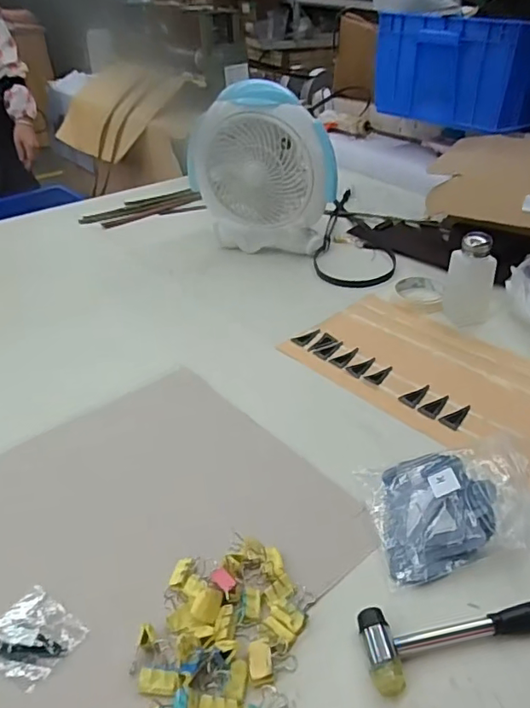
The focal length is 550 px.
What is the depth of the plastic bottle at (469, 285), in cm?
79.1
